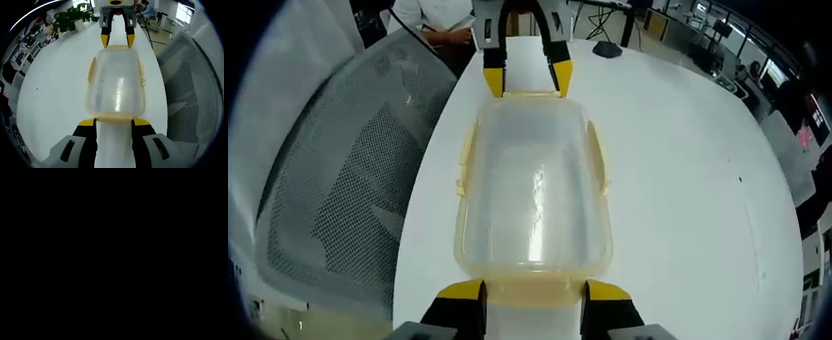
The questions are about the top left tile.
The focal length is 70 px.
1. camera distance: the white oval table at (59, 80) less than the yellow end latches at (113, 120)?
no
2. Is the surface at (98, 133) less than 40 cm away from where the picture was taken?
yes
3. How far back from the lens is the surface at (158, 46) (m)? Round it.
1.46 m
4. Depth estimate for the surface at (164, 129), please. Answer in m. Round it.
0.15 m
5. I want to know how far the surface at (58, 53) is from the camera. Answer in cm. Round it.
35 cm
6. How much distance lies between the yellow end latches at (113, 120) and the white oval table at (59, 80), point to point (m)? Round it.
0.27 m
